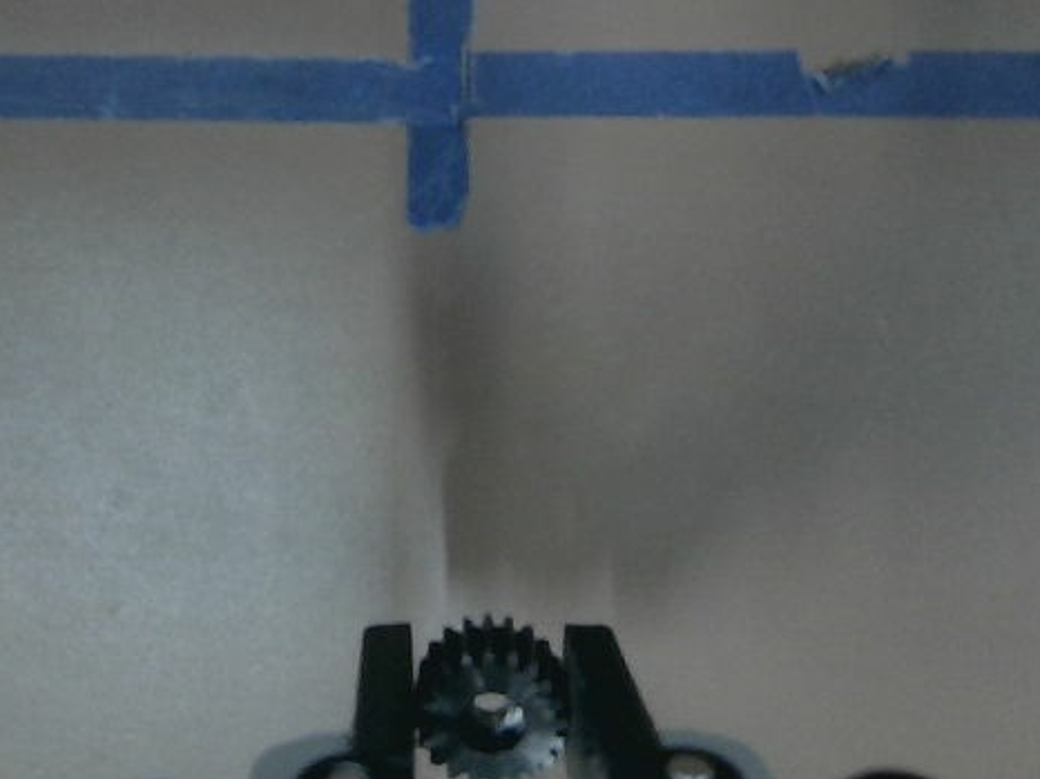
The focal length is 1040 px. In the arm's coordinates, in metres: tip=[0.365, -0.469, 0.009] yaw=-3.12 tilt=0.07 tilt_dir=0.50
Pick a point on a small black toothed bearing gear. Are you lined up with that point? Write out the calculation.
Small black toothed bearing gear: pixel (485, 708)
Going straight down, the gripper lands at: (487, 690)
Gap right in the image ≈ 0.000 m
Gap up in the image ≈ 0.004 m
Image right, in the arm's axes = (cos(yaw), sin(yaw)) = (cos(-3.12), sin(-3.12)) = (-1.000, -0.022)
Image up, in the arm's axes = (-sin(yaw), cos(yaw)) = (0.022, -1.000)
Move = gap right · image right + gap up · image up = 0.000 · (-1.000, -0.022) + 0.004 · (0.022, -1.000) = (0.000, -0.004) m
New position = tip + move = (0.365, -0.469) + (0.000, -0.004) = (0.365, -0.473) m
Distance to move = √(0.000² + (-0.004)²) = 0.004 m
Lined up (within 0.02 m)? 0.004 < 0.02, so yes
